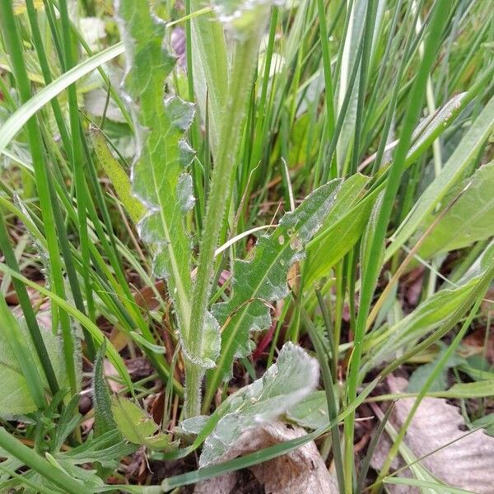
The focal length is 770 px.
**Which sits closer to the camera, the green plant stem at <217, 203> or the spot at <252, 314>, in this frame?**
The green plant stem at <217, 203>.

**Is the spot at <168, 194> less than 59 centimetres from the camera? Answer yes or no.**
Yes.

**In this photo, does the spot at <167, 258> lie less than 80 centimetres from the point the shot was taken from? Answer yes or no.**
Yes.

